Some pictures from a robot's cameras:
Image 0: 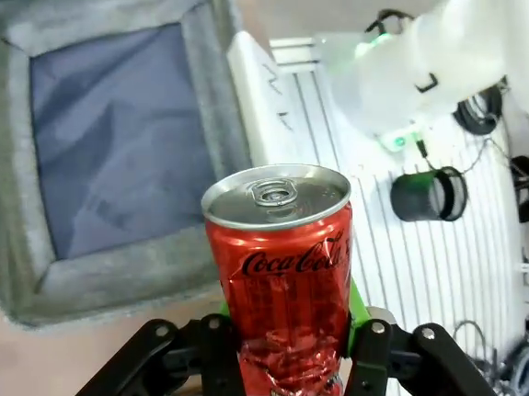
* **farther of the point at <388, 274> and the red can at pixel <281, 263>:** point at <388, 274>
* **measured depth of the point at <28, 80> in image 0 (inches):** 10
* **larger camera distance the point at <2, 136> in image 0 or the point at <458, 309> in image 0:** point at <458, 309> in image 0
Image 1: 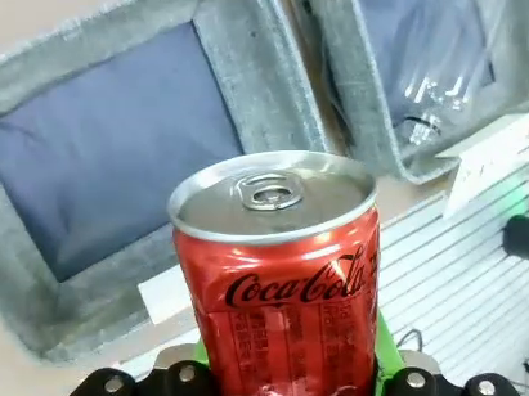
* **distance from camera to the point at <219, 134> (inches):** 17
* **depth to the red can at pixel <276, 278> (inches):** 4
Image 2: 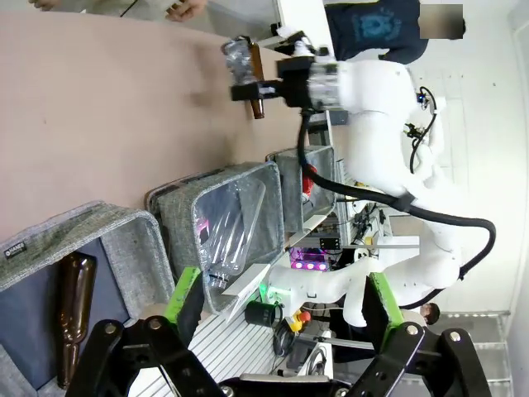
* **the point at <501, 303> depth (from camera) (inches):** 102
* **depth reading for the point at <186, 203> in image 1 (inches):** 4
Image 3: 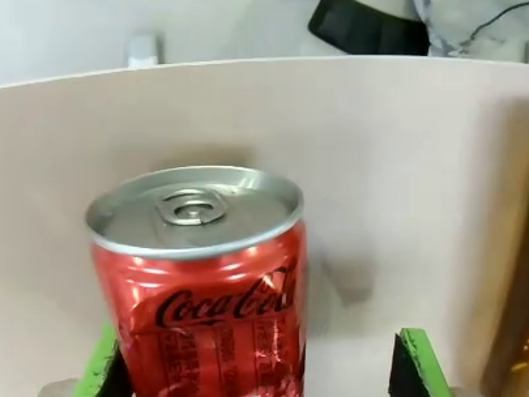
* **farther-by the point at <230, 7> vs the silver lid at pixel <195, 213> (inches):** 31
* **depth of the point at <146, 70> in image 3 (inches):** 5
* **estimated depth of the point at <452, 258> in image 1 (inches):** 29
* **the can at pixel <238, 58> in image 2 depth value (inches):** 21
